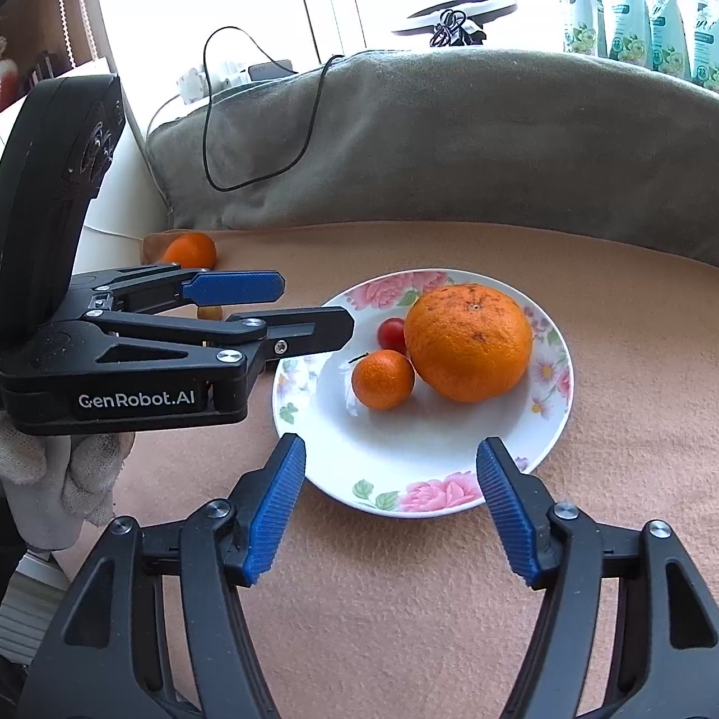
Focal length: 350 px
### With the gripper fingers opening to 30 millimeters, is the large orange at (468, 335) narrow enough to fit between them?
nope

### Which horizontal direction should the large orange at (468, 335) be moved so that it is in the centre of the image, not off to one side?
left

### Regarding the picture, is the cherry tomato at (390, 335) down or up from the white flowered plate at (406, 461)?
up

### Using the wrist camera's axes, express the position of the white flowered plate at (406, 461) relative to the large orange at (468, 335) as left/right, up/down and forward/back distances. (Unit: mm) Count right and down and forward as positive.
-30, +68, +13

